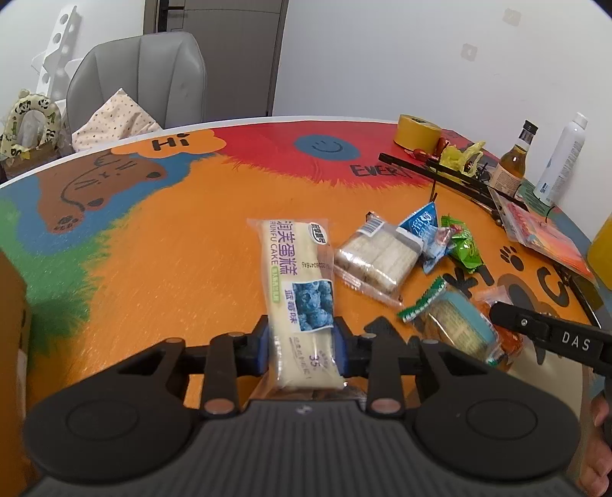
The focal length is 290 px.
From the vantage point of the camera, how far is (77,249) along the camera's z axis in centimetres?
18.9

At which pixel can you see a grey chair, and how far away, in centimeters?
(142, 80), 68.7 centimeters

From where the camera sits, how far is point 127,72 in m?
0.65

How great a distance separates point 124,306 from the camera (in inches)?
6.49

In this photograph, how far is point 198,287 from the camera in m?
0.19

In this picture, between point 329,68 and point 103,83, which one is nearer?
point 103,83

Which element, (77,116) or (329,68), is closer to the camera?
(77,116)

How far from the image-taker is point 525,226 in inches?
11.62

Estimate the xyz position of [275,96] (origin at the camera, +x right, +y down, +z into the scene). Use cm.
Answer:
(-18.5, -109.6, 174.0)

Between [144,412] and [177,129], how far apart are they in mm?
429

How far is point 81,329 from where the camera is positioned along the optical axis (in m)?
0.14

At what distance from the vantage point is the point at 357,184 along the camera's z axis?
32.1 centimetres

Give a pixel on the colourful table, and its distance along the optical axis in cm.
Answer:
(172, 249), 20.9 cm

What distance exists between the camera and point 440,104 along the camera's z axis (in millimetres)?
757

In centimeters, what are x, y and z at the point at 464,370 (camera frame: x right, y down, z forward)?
(5.3, 3.7, 7.7)

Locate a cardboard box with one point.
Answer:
[12, 306]

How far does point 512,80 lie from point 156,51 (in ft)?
3.51

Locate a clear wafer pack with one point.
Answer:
(377, 256)

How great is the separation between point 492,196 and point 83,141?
39.10 inches

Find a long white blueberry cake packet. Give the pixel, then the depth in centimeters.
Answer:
(297, 283), 15.6 centimeters

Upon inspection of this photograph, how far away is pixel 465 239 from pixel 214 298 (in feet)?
0.73

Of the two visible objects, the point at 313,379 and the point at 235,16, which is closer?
the point at 313,379
